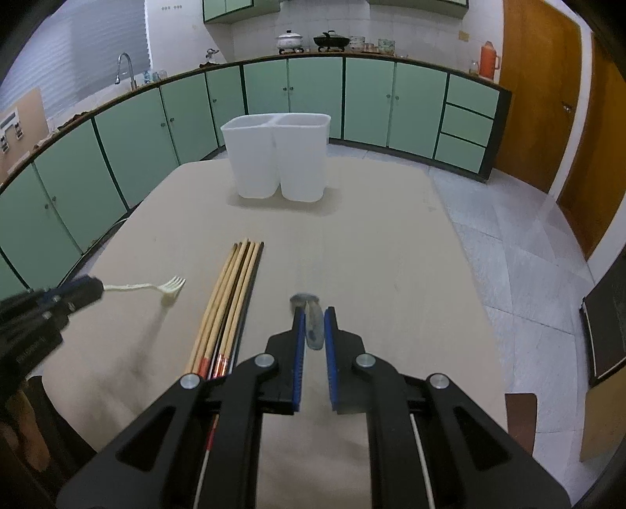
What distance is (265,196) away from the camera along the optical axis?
369 millimetres

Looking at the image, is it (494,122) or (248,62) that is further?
(248,62)

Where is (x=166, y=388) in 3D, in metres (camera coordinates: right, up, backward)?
(-0.139, -0.124, -0.168)

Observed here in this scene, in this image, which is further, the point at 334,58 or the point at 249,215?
the point at 334,58

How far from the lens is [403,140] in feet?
5.07

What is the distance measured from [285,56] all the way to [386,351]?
2.05 meters

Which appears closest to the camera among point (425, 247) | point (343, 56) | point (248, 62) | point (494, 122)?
point (425, 247)

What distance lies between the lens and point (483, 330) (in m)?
0.20

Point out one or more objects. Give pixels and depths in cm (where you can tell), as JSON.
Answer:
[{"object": "beige table", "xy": [372, 255], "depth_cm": 28.3}, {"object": "tiled floor", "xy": [508, 243], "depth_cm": 101.0}, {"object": "white two-compartment holder", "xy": [277, 156], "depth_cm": 31.3}, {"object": "metal spoon", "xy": [313, 325]}]

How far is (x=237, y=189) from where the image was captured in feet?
1.29

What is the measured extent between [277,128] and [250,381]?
29.4 cm

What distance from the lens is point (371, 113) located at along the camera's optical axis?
4.917ft

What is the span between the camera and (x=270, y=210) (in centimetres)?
34.6

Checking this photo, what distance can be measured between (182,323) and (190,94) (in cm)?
177.7

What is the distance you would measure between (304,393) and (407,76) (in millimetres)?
1773

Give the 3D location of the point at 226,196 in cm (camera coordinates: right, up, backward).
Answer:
(-14.8, 10.2, -37.9)

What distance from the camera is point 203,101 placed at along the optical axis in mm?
1396

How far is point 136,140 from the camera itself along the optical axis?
1049 mm
